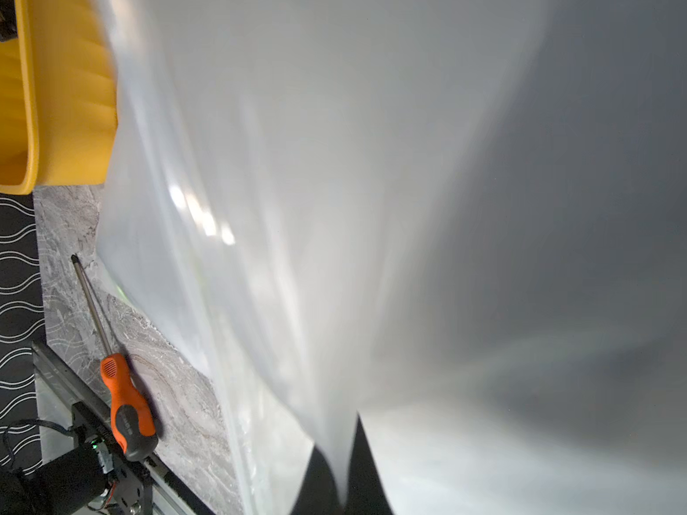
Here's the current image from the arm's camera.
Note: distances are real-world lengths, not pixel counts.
Input: Distance of the spot at pixel 113,461 relative to the spot at pixel 89,147?
Output: 351 millimeters
Input: Now determine: the spot at pixel 304,483 or the spot at pixel 90,157, which is farther from the camera?
Output: the spot at pixel 90,157
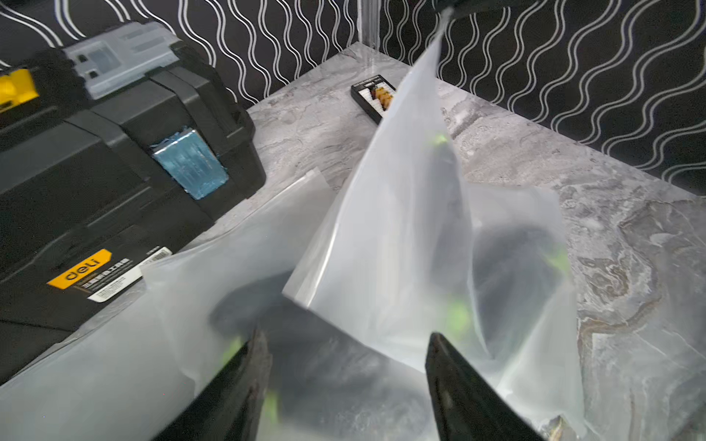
Input: Distance of the spot at pixel 345,380 relative to the spot at pixel 222,413?
Output: 213 millimeters
Input: Now determine: the spot at pixel 236,80 or the spot at pixel 222,413, which is farther from the camera?
Output: the spot at pixel 236,80
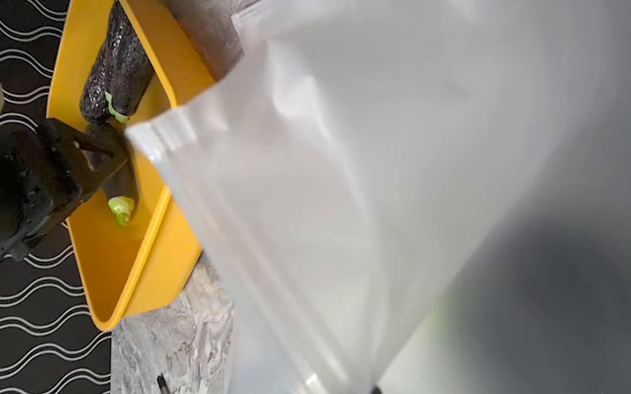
Input: Distance of the spot at pixel 145,290 relative to the spot at pixel 154,285?
Output: 8 millimeters
Input: Now determine: the spot at pixel 140,68 or the spot at pixel 52,335, which is farther from the camera?
Output: the spot at pixel 52,335
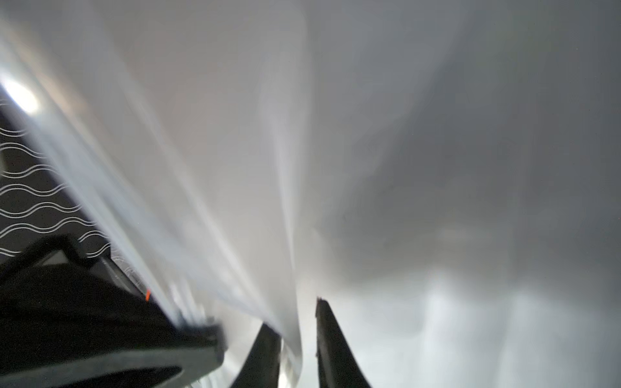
Input: Distance of the spot at pixel 459,233 relative to the spot at pixel 447,249?
Output: 12 millimeters
Input: Now determine: the spot at pixel 51,205 or the spot at pixel 470,203, which is farther from the camera?
Output: the spot at pixel 51,205
